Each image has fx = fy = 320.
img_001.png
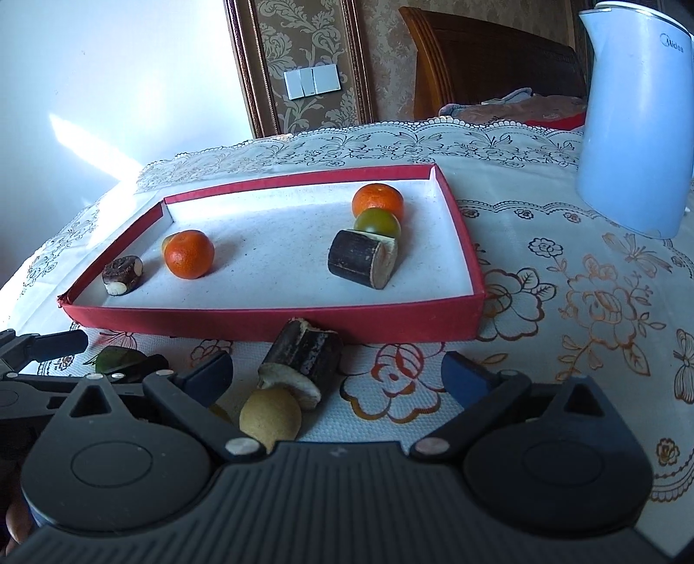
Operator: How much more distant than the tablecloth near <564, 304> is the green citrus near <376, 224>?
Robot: 0.054 m
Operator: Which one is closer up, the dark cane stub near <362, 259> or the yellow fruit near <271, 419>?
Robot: the yellow fruit
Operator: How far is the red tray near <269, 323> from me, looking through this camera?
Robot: 0.172 m
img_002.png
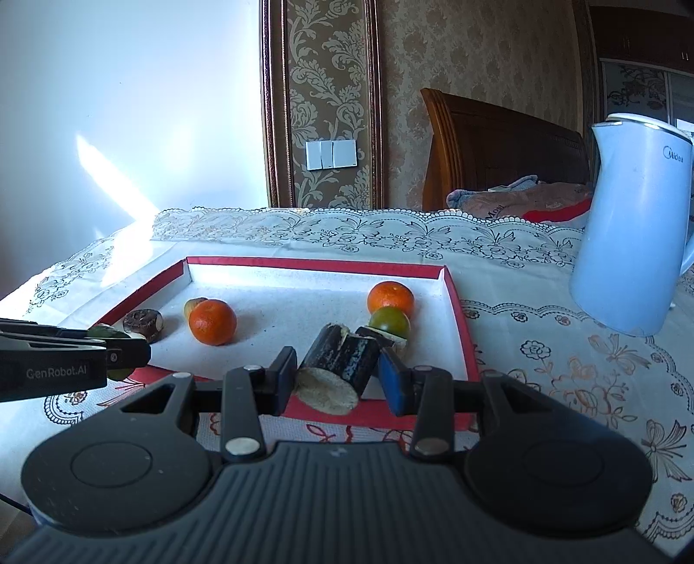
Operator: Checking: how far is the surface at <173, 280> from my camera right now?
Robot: 0.359 m
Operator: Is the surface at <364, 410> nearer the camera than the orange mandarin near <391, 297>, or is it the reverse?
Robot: the surface at <364, 410>
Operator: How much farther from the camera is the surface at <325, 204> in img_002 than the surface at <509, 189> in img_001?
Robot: 0.732 m
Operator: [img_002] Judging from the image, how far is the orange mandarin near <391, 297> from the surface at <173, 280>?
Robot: 0.257 m
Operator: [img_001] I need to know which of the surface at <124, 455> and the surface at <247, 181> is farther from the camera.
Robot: the surface at <247, 181>
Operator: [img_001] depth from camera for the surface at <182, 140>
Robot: 0.810 m
